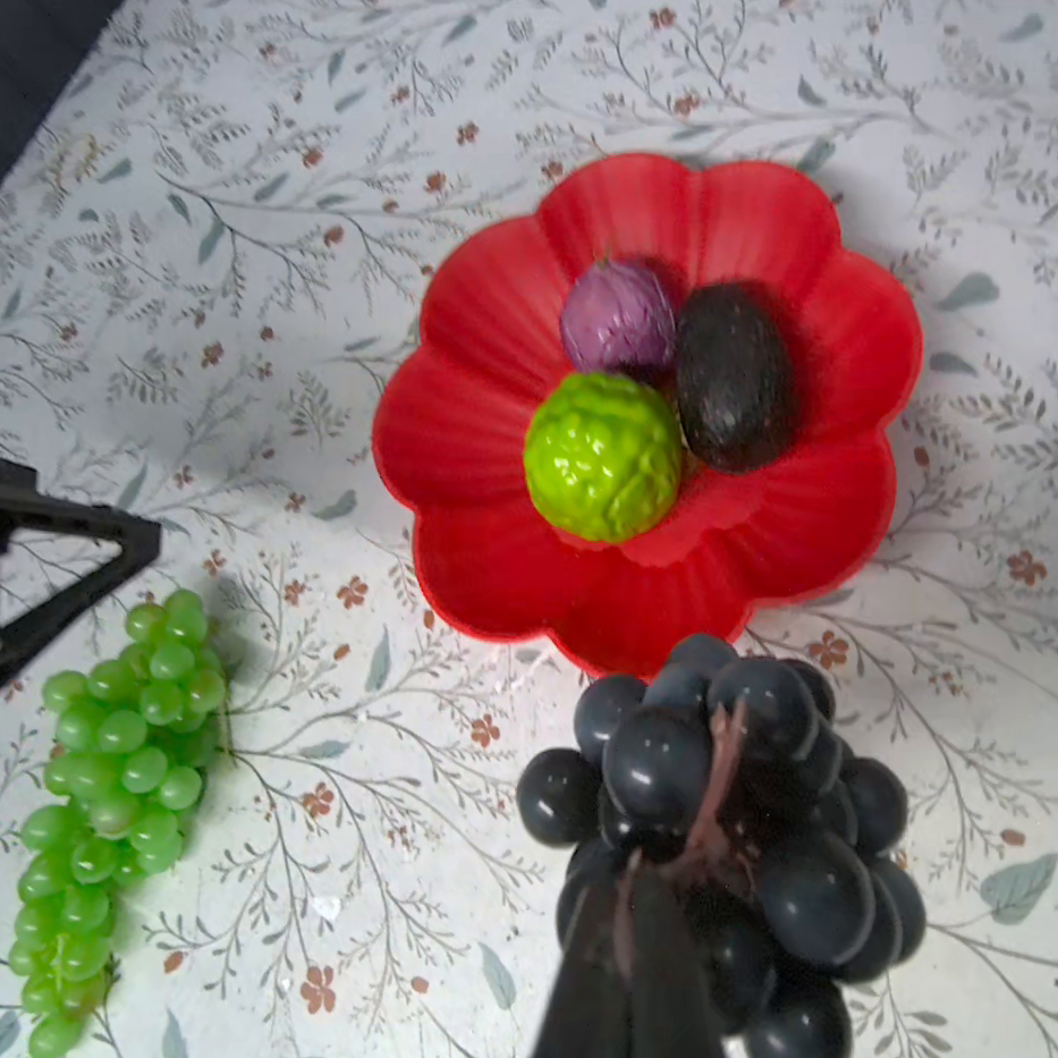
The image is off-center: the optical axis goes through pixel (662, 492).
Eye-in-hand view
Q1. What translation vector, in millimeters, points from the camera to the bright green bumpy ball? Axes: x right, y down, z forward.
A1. [-12, -13, 321]

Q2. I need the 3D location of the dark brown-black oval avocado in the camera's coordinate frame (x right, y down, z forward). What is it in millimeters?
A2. [44, -50, 336]

